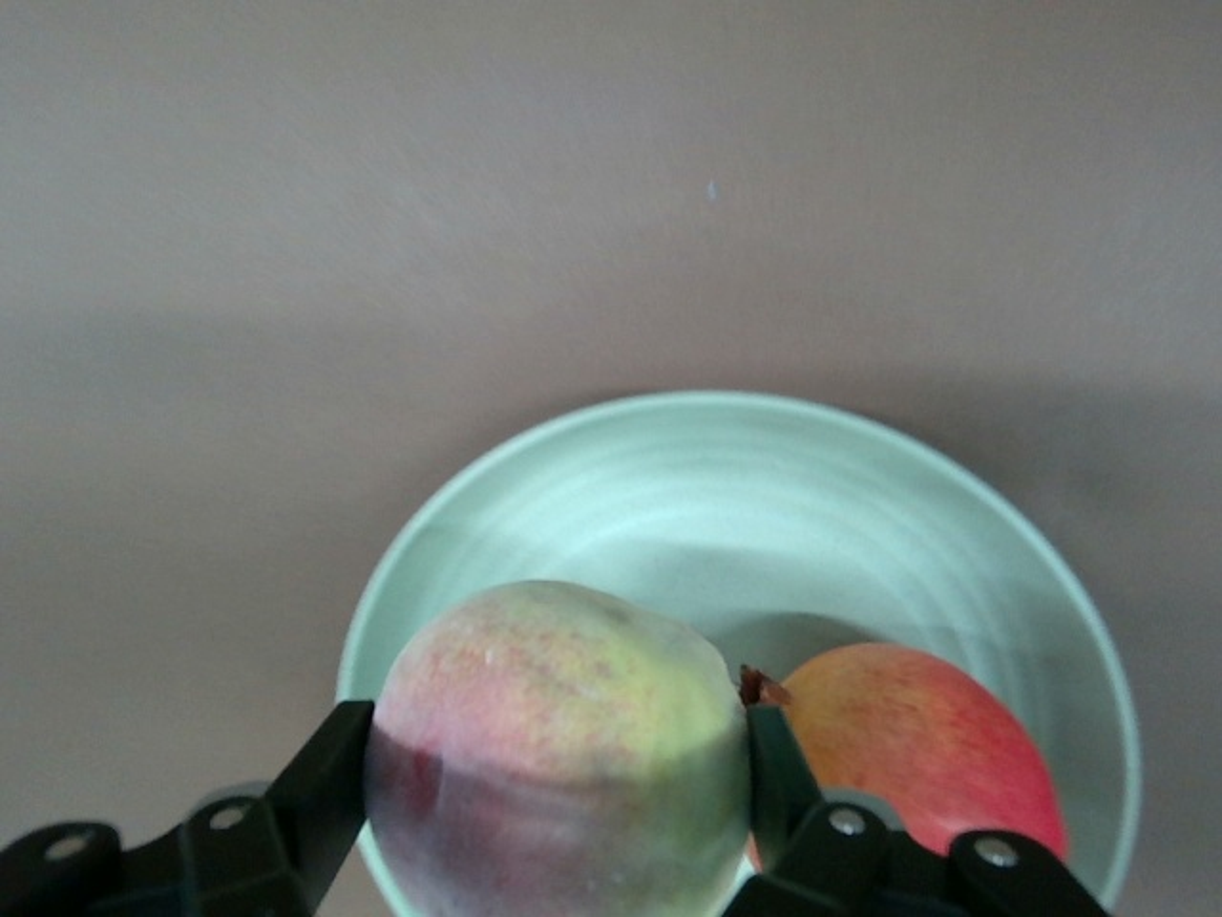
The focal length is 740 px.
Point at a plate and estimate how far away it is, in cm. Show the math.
Pixel: (791, 526)
Endpoints: (422, 507), (1131, 701)
Apparent span = sqrt((1131 - 422)**2 + (701 - 507)**2) = 735 px
Real span ~ 20.3 cm
Distance = focal length * real span / apparent span = 740 * 20.3 / 735 = 20.4 cm
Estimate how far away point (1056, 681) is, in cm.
20.7
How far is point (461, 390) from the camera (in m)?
0.23
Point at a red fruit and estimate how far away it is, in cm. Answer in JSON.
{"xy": [892, 725], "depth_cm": 18.1}
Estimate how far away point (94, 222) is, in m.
0.24
